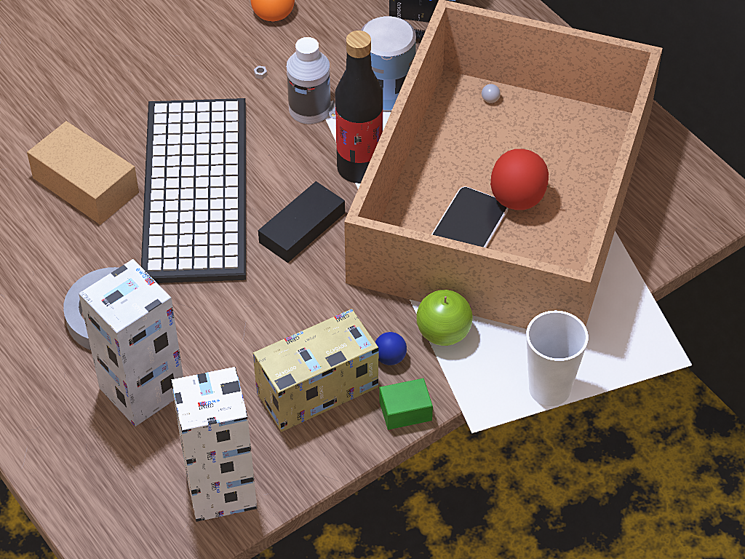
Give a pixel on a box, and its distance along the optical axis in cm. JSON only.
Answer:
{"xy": [316, 370], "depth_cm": 201.5}

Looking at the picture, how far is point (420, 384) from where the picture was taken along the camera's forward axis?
2064 millimetres

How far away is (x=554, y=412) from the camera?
2.948 m

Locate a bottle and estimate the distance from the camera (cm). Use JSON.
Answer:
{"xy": [308, 83], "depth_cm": 229.7}

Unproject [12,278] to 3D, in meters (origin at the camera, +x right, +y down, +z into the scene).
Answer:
(-0.449, -0.001, 2.201)

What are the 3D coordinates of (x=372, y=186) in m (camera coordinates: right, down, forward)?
(0.000, -0.113, 2.149)

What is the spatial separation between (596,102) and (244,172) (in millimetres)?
484

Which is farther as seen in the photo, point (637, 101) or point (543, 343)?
point (637, 101)

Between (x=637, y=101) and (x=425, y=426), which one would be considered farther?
(x=637, y=101)

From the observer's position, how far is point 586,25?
275.1 cm

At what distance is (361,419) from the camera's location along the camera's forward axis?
6.801 feet

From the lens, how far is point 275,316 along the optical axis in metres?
2.164

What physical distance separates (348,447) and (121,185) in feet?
1.542

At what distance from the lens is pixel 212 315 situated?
7.106ft

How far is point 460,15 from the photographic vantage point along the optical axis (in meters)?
2.326

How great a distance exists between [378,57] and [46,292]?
0.523m

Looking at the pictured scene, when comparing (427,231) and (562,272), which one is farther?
(427,231)

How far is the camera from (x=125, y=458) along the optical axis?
2.041 metres

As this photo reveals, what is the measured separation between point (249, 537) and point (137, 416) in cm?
20.3
